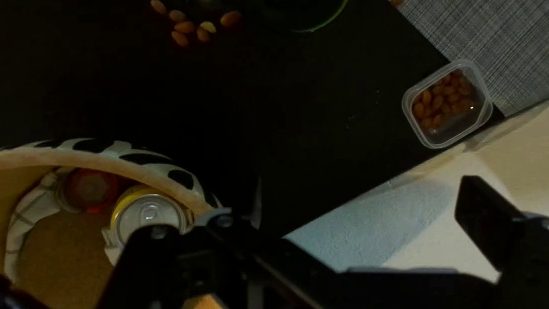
In the comparison between point x=396, y=63 and point x=222, y=220, the closer to the camera is point x=222, y=220.
Between point x=294, y=55 and point x=296, y=169, the object deeper in the scene is point x=296, y=169.
The distance of point x=294, y=55 from point x=296, y=169 is about 145mm.
For point x=41, y=81 versus point x=312, y=292, closer to the camera is point x=312, y=292.
The distance from the camera to point x=379, y=241 is 439mm.
The distance of point x=312, y=292 from point x=379, y=241 is about 386mm.
